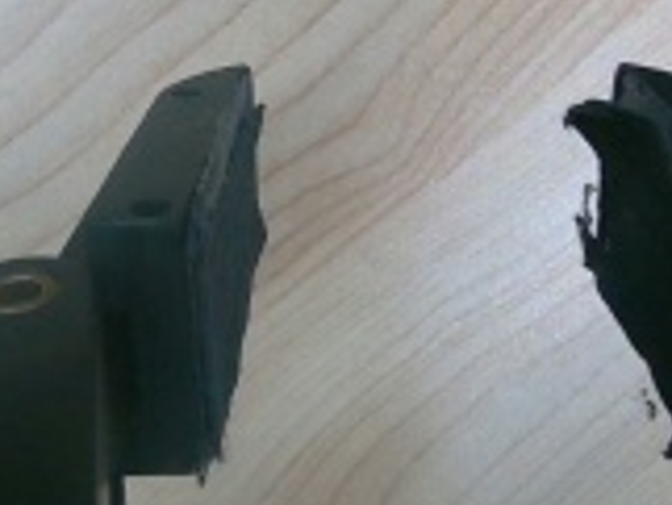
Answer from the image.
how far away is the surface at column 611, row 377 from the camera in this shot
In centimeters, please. About 17.8 cm.
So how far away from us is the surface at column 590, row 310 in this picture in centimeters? About 17.7 cm.
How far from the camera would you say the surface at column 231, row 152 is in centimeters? About 9.7 cm.
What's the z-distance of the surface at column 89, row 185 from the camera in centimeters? About 16.9 cm.
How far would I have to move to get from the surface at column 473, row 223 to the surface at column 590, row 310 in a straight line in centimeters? About 2.9 cm.
